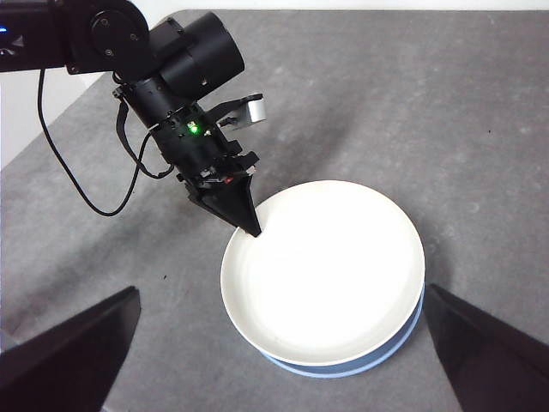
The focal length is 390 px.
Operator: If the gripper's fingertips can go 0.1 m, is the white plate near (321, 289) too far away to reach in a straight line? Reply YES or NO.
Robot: YES
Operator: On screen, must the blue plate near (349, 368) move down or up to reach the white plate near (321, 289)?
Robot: up
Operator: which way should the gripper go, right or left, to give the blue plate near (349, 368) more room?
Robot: left
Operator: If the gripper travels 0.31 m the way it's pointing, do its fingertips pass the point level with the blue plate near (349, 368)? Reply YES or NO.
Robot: YES
